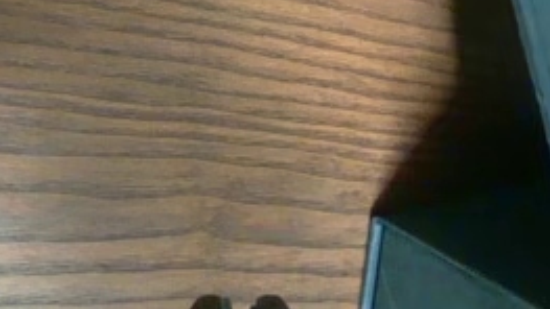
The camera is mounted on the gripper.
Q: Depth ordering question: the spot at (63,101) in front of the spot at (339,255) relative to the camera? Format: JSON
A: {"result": true}
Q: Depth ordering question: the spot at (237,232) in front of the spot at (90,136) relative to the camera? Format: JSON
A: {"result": false}
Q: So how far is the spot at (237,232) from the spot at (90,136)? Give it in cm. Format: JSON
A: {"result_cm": 5.7}
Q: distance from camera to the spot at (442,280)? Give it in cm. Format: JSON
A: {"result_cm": 21.4}
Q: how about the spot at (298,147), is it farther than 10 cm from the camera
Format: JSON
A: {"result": true}
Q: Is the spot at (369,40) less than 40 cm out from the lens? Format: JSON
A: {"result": true}
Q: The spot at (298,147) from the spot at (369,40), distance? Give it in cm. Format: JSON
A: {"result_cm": 4.0}
